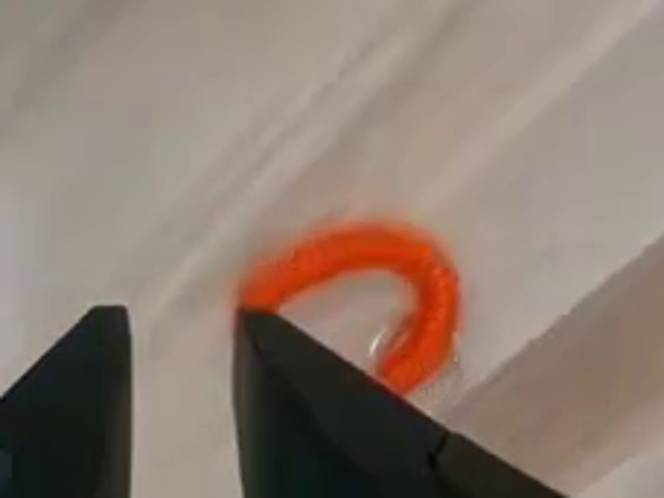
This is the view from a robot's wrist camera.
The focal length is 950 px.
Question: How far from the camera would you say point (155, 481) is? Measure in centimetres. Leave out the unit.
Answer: 24.2

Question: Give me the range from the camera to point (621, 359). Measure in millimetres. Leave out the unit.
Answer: 247

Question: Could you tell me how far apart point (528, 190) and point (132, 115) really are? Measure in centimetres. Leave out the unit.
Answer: 9.1

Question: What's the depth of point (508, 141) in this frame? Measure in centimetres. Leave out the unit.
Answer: 22.1

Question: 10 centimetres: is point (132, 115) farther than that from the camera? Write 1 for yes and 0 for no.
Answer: 1

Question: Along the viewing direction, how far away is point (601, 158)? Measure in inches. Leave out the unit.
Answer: 8.9

